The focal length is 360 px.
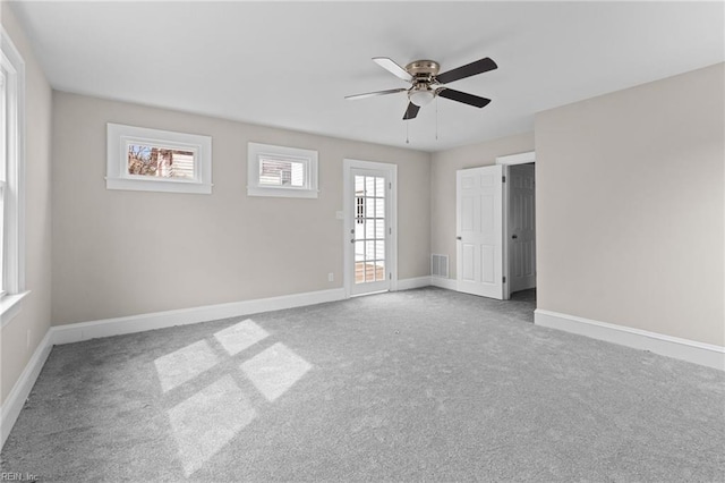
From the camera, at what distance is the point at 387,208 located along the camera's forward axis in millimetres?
6238

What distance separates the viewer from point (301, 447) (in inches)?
75.6

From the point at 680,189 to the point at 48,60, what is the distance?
17.9 ft

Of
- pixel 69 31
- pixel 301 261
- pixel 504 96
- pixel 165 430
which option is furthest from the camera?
pixel 301 261

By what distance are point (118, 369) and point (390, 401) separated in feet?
7.31

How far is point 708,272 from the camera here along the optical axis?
304 centimetres

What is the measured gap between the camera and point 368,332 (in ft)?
12.9

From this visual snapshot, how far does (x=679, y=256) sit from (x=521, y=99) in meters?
2.08

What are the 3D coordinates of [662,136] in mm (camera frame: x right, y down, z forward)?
(2712, -949, 3277)

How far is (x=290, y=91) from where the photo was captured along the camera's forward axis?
3.60 m

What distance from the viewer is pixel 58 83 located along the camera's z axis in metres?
3.39

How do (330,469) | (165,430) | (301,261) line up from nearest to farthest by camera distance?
(330,469) < (165,430) < (301,261)

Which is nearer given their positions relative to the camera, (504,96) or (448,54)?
(448,54)

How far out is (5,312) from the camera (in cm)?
203

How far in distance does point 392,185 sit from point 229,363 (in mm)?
4106

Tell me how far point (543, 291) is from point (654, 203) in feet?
4.63

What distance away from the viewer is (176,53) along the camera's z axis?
2.83m

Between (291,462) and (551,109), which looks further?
(551,109)

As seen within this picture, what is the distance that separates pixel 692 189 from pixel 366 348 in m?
3.18

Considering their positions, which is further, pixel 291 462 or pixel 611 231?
pixel 611 231

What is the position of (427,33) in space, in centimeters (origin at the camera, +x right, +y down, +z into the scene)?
(45, -145, 252)

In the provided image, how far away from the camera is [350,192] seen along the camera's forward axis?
572 centimetres

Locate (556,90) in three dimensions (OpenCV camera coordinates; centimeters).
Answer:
(191, -149, 357)
